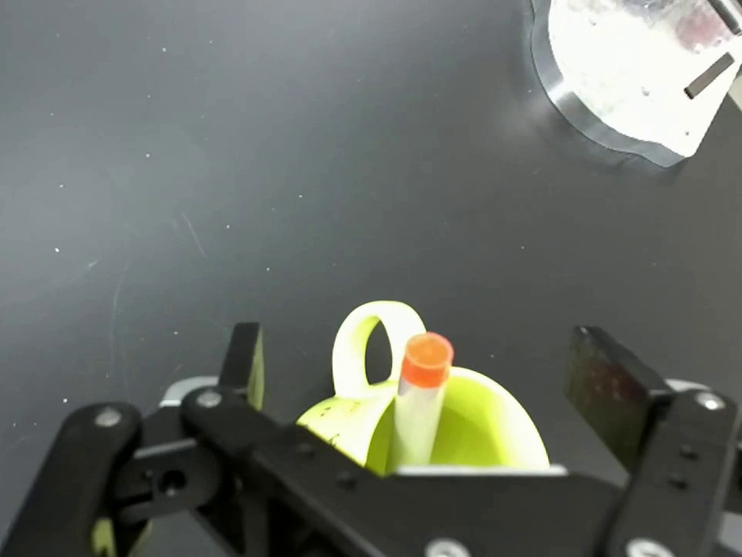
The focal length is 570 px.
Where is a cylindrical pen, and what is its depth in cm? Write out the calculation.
Pixel: (423, 398)
Endpoints: (396, 398), (442, 406)
Size in the image = sqrt((442 - 396)**2 + (406 - 398)**2) = 47 px
True size ~ 1.6 cm
Distance = focal length * true size / size in the image = 570 * 1.6 / 47 = 19.4 cm
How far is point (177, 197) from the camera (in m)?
0.305
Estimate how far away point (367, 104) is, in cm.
37.2
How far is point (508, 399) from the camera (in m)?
0.225
